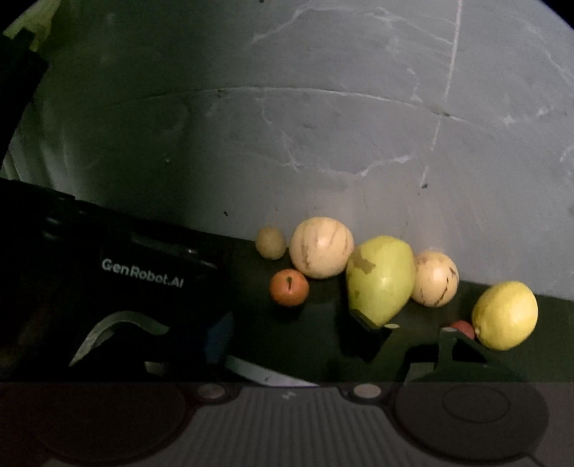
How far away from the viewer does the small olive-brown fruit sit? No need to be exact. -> 19 centimeters
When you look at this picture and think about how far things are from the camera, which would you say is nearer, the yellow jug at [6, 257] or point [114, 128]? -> Yellow jug not visible
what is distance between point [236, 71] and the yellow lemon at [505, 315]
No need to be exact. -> 22 centimeters
